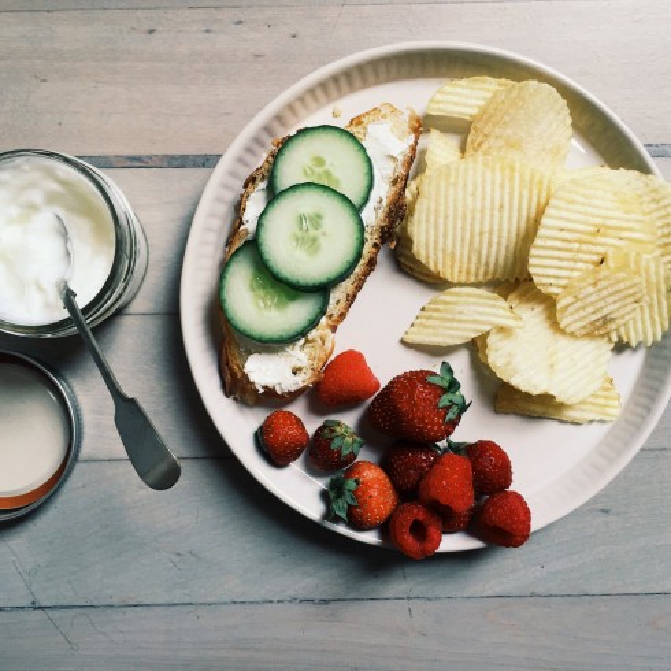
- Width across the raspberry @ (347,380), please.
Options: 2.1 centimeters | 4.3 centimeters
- 2.1 centimeters
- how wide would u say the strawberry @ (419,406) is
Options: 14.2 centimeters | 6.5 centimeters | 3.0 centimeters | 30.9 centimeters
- 3.0 centimeters
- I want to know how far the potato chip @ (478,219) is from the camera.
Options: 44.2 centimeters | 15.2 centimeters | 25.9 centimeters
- 44.2 centimeters
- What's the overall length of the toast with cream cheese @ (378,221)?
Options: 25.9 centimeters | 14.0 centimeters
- 14.0 centimeters
